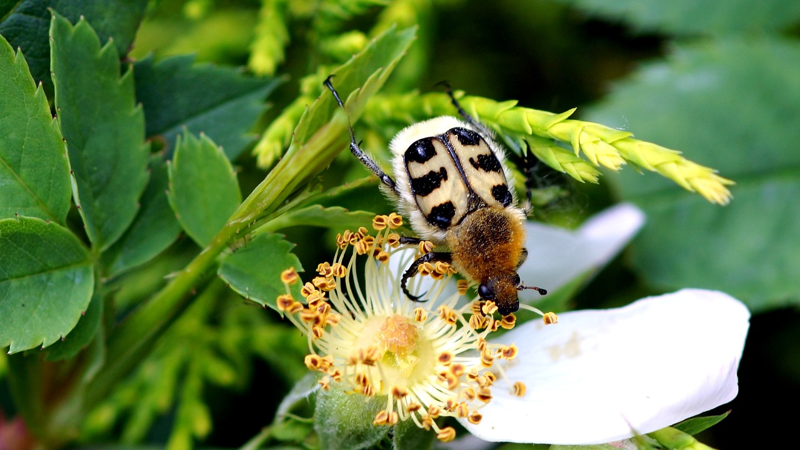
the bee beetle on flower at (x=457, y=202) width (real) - 0.007 meters
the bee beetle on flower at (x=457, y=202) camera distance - 0.064 meters
